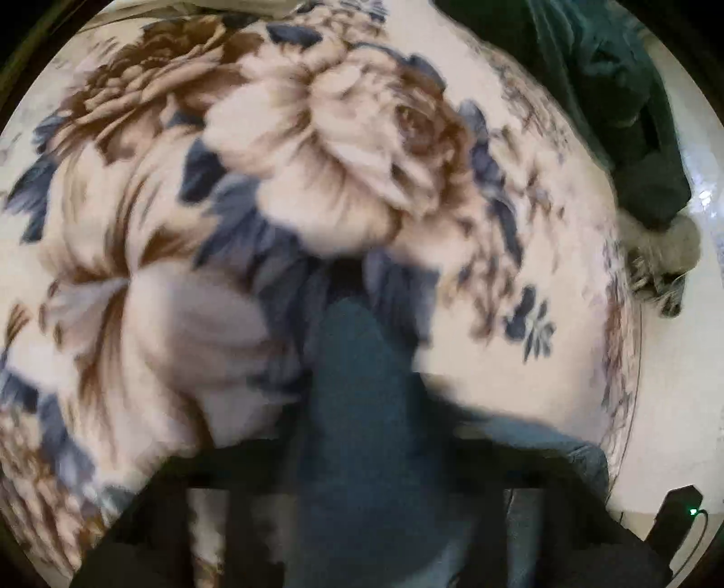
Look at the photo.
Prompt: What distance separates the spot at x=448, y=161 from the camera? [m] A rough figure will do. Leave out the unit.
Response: 0.18

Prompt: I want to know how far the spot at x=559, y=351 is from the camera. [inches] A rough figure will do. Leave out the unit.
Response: 8

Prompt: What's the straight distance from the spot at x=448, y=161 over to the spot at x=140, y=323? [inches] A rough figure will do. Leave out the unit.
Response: 8

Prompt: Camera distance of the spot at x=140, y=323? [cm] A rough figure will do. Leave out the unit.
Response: 9

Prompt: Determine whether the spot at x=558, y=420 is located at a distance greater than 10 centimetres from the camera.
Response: Yes.

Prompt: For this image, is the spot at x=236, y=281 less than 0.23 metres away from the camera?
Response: Yes.

